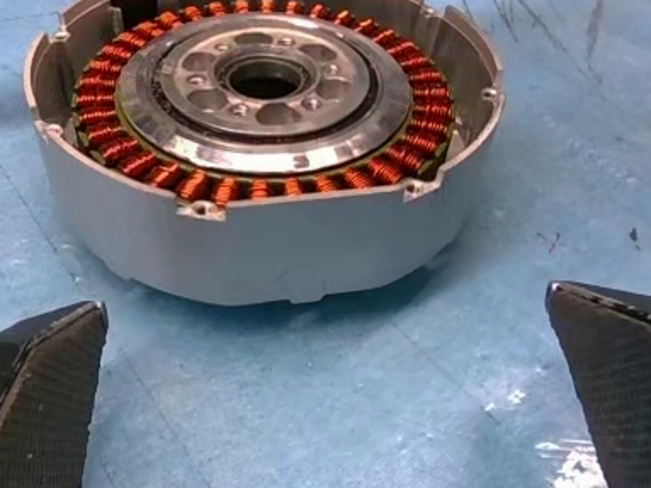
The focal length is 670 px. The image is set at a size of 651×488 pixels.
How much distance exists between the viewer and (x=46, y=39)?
0.132 metres

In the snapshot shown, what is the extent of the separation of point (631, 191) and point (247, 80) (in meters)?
0.097

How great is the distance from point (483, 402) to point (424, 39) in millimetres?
85

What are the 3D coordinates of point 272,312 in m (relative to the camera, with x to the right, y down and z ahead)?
(-0.010, 0.013, 0.130)

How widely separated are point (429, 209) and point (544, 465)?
0.154 ft

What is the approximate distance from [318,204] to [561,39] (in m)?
0.148

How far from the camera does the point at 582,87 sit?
0.199 meters

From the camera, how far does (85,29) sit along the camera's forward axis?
0.473 ft

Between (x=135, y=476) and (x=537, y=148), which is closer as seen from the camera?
(x=135, y=476)

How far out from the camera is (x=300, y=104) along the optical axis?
13.2 cm

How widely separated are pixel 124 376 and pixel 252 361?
23 mm

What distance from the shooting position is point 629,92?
0.200 m

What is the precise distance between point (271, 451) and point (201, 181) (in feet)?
0.156

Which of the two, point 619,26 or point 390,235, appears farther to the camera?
point 619,26

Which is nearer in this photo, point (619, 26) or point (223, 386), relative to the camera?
point (223, 386)

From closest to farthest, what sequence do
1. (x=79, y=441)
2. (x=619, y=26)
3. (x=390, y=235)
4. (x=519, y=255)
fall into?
(x=79, y=441) → (x=390, y=235) → (x=519, y=255) → (x=619, y=26)

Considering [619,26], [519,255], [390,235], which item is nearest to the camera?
[390,235]

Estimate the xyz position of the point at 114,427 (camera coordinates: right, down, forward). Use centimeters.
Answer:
(-3.5, 3.1, 11.0)

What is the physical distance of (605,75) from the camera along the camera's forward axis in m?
0.205

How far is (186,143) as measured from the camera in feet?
0.403

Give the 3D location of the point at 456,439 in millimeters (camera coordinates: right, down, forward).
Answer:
(22, 33, 117)

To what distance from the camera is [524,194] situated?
0.163 meters

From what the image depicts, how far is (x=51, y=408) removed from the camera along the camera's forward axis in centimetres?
8.1
